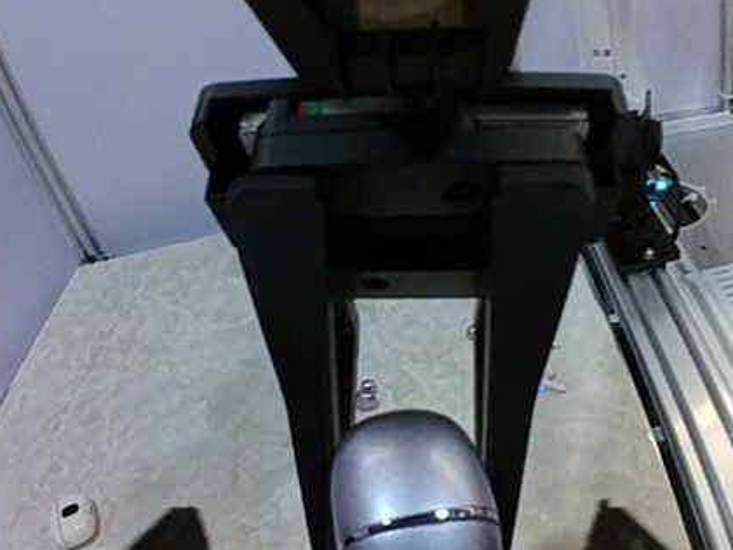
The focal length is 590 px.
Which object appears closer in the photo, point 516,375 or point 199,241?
point 516,375

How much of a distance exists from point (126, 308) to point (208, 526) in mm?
372

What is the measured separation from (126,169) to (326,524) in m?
0.835

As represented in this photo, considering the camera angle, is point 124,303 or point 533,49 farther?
point 124,303

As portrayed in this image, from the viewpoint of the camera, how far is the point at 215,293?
709mm

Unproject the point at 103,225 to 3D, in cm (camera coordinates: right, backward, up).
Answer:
(-43.1, -90.5, 7.6)

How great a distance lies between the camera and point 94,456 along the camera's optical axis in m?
0.539

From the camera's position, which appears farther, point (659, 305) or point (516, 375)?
point (659, 305)

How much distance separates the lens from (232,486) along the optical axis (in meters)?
0.478

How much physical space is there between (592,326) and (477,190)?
1.430 ft

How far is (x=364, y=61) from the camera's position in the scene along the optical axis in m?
0.084

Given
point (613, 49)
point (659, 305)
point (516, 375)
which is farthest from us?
point (659, 305)

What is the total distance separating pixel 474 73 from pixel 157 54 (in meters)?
0.753

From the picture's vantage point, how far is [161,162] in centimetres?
83.1

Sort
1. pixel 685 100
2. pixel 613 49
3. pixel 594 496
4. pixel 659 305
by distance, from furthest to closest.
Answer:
pixel 685 100 > pixel 659 305 > pixel 613 49 > pixel 594 496

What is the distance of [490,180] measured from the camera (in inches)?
4.50

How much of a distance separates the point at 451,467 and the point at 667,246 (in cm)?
53.8

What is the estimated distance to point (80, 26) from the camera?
0.701 meters

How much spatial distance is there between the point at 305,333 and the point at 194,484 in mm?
436

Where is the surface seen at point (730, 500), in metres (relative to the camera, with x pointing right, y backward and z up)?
(0.252, -0.341, -0.163)

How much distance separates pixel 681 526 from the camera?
342 mm

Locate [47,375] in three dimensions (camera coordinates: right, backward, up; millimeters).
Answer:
(-400, -667, -130)

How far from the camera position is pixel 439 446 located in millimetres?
92
